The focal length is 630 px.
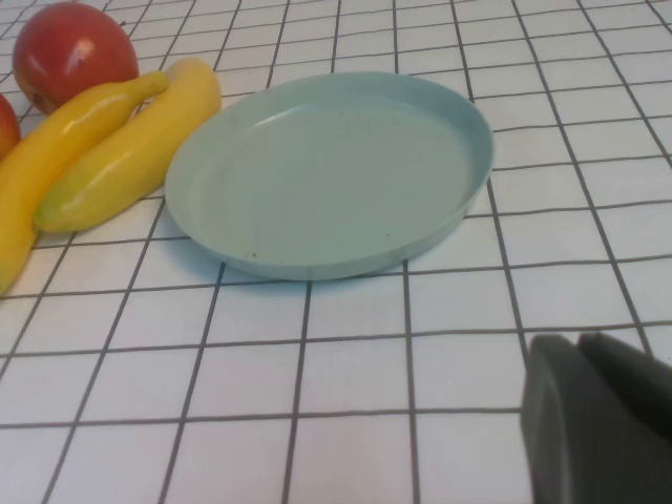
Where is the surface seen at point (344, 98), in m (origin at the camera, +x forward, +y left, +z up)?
(0.429, -0.012, 0.109)

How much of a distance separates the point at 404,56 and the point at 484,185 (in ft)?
0.62

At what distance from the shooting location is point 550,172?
357 millimetres

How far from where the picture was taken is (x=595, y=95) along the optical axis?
0.41 m

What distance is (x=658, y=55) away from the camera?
437 mm

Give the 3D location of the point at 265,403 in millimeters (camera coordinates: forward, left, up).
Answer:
(268, 26, -61)

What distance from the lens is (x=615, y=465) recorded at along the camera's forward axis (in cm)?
6.6

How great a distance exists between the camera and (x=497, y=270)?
308mm

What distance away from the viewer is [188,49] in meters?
0.53

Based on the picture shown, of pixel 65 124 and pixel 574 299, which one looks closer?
pixel 574 299

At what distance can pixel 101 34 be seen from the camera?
16.74 inches

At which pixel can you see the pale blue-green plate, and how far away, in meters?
[327,174], 0.377 meters

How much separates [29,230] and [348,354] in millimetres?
195

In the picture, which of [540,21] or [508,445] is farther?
[540,21]

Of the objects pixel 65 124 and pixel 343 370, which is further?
pixel 65 124

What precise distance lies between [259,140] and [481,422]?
0.24 m

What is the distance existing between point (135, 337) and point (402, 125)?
21.0cm

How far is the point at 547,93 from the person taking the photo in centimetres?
41.7
